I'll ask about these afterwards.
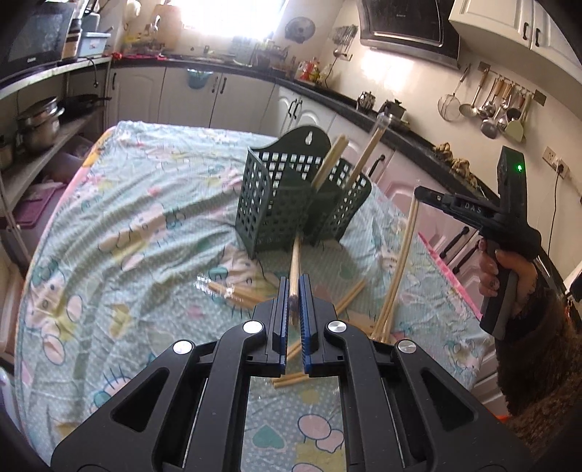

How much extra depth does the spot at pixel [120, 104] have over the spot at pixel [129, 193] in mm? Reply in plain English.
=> The depth of the spot at pixel [120, 104] minus the depth of the spot at pixel [129, 193] comes out to 739 mm.
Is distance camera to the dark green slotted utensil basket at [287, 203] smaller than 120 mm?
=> Nope.
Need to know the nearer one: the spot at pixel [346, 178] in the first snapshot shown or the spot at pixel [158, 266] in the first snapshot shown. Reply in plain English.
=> Between the spot at pixel [346, 178] in the first snapshot shown and the spot at pixel [158, 266] in the first snapshot shown, the one closer to the camera is the spot at pixel [158, 266] in the first snapshot shown.
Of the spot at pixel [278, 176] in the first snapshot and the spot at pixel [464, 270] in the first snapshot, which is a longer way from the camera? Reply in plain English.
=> Given the spot at pixel [278, 176] in the first snapshot and the spot at pixel [464, 270] in the first snapshot, the farther one from the lens is the spot at pixel [464, 270] in the first snapshot.
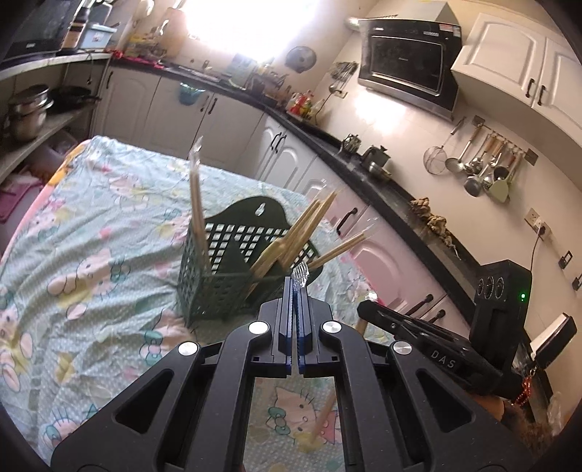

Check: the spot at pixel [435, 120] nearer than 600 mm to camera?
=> Nope.
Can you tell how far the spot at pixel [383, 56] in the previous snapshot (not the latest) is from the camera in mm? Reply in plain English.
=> The estimated depth of the spot at pixel [383, 56] in the previous snapshot (not the latest) from the camera is 1180 mm.
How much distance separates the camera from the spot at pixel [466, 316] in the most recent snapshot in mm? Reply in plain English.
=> The depth of the spot at pixel [466, 316] in the most recent snapshot is 402 mm.
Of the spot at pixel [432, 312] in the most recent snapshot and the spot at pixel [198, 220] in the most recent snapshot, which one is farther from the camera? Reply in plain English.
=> Seen from the camera, of the spot at pixel [198, 220] in the most recent snapshot and the spot at pixel [432, 312] in the most recent snapshot the further one is the spot at pixel [432, 312] in the most recent snapshot.
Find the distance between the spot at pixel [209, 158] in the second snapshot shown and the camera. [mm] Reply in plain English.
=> The distance from the camera to the spot at pixel [209, 158] in the second snapshot shown comes out to 1611 mm.
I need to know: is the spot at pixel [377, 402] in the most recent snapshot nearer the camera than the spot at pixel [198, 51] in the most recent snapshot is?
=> Yep.
